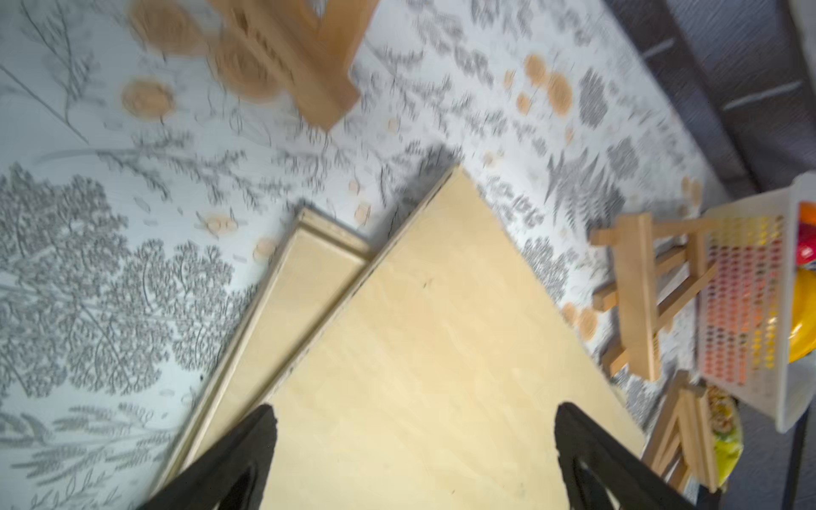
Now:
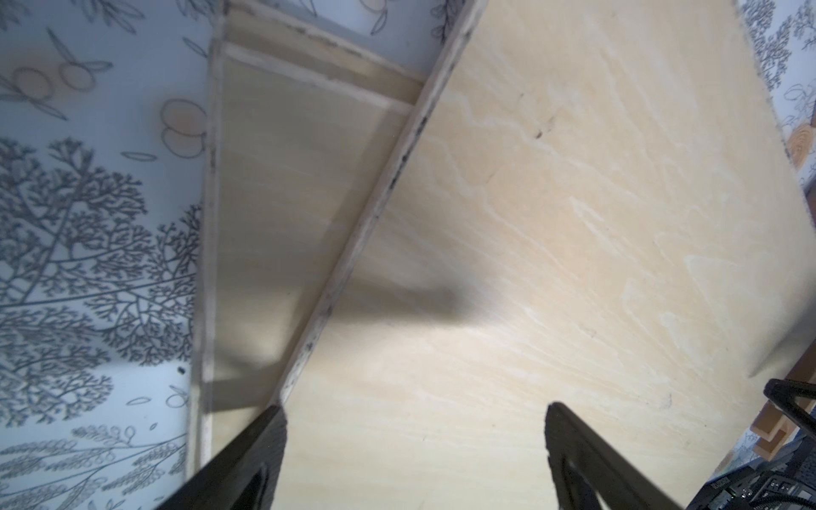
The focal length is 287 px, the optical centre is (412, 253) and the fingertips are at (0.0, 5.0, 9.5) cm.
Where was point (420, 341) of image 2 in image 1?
[350, 382]
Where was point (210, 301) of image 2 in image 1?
[246, 333]
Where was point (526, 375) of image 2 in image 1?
[412, 429]
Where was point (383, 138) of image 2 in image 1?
[353, 274]
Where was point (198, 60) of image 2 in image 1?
[281, 226]
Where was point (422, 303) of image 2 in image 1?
[356, 359]
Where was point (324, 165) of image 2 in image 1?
[324, 281]
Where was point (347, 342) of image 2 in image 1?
[311, 372]
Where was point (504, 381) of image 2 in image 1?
[395, 432]
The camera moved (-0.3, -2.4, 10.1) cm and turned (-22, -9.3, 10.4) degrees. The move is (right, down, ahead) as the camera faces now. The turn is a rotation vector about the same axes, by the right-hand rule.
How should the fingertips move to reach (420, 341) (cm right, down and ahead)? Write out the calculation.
Same point in image 1: (350, 382)
Lens distortion: small
Corrected for the turn = (350, 382) rotated by (22, 9.3, -10.4) degrees = (413, 267)
Parallax in y = 267 - 341 = -74 px
Pixels from centre = 267 - 253 = 14 px
Depth = (focal length * move down - pixels from centre * move ahead) / parallax = (287 * (-2.4) - 14 * 10.1) / (-74) = (-688.8 - 141.4) / (-74) = -830.2 / (-74) = 11.2 cm
Right of the camera ~ 0.3 cm
Down from the camera ~ 3.2 cm
From the fingertips = (right, down, depth) - fingertips = (0.3, 3.2, 11.2) - (0.0, 5.0, 9.5) = (0.3, -1.8, 1.7) cm
If I closed now, would that point be between the fingertips? no
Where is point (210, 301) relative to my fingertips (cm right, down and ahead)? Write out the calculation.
Same point in image 1: (246, 333)
Lens distortion: small
Corrected for the turn = (246, 333) rotated by (22, 9.3, -10.4) degrees = (315, 241)
Parallax in x = 315 - 210 = 105 px
Pixels from centre = 315 - 412 = -97 px
Depth = (focal length * move right - pixels from centre * move ahead) / parallax = (287 * (-0.3) - (-97) * 10.1) / 105 = (-86.1 - (-979.7)) / 105 = 893.6 / 105 = 8.5 cm
Right of the camera = (x - centre x) * depth / focal length = (210 - 412) * 8.5 / 287 = -6.0 cm
Down from the camera = (y - centre y) * depth / focal length = (301 - 253) * 8.5 / 287 = 1.4 cm
From the fingertips = (right, down, depth) - fingertips = (-6.0, 1.4, 8.5) - (0.0, 5.0, 9.5) = (-6.0, -3.6, -1.0) cm
If I closed now, would that point be between the fingertips? no
